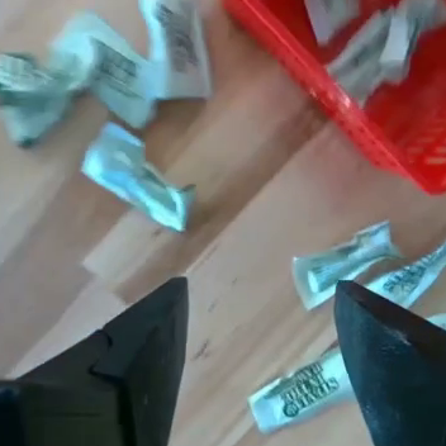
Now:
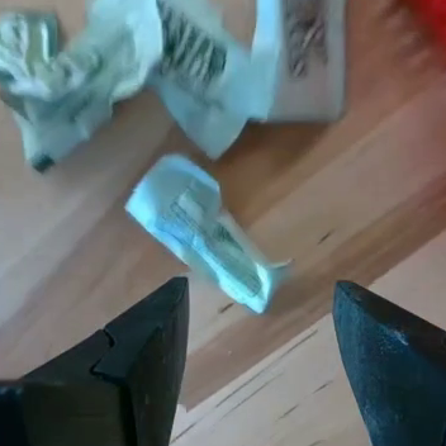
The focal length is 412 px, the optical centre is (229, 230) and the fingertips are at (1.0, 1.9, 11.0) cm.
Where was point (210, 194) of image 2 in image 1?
[137, 150]
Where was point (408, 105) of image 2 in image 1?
[252, 85]
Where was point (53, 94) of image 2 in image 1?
[30, 92]
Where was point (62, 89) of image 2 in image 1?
[36, 87]
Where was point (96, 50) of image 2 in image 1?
[56, 67]
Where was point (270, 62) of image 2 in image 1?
[162, 65]
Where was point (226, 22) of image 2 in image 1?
[133, 47]
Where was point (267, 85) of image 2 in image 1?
[163, 78]
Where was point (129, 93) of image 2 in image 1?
[78, 88]
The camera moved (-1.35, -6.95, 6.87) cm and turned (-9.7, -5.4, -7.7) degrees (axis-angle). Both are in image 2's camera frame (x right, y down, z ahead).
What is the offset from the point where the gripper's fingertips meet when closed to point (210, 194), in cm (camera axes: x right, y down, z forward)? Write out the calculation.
In image 1: (137, 150)
Lens distortion: small
Without the rotation = (137, 150) rotated by (9.7, 5.4, 7.7) degrees = (190, 67)
Parallax in y = 67 - 194 = -127 px
Pixels from centre = 67 - 230 = -163 px
Depth = (focal length * move down - pixels from centre * move ahead) / parallax = (412 * (-6.95) - (-163) * 6.87) / (-127) = (-2863.4 - (-1119.81)) / (-127) = -1743.59 / (-127) = 13.7 cm
Right of the camera = (x - centre x) * depth / focal length = (210 - 229) * 13.7 / 412 = -0.6 cm
Down from the camera = (y - centre y) * depth / focal length = (194 - 230) * 13.7 / 412 = -1.2 cm
From the fingertips = (right, down, depth) - fingertips = (-0.6, -1.2, 13.7) - (1.0, 1.9, 11.0) = (-1.6, -3.1, 2.7) cm
Would closing now pinch that exact spot? no
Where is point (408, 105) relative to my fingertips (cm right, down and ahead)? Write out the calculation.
In image 1: (252, 85)
Lens distortion: small
Without the rotation = (252, 85) rotated by (9.7, 5.4, 7.7) degrees = (321, 6)
Parallax in y = 6 - 105 = -99 px
Pixels from centre = 6 - 230 = -224 px
Depth = (focal length * move down - pixels from centre * move ahead) / parallax = (412 * (-6.95) - (-224) * 6.87) / (-99) = (-2863.4 - (-1538.88)) / (-99) = -1324.52 / (-99) = 13.4 cm
Right of the camera = (x - centre x) * depth / focal length = (408 - 229) * 13.4 / 412 = 5.8 cm
Down from the camera = (y - centre y) * depth / focal length = (105 - 230) * 13.4 / 412 = -4.1 cm
From the fingertips = (right, down, depth) - fingertips = (5.8, -4.1, 13.4) - (1.0, 1.9, 11.0) = (4.8, -6.0, 2.4) cm
Would closing now pinch that exact spot? no
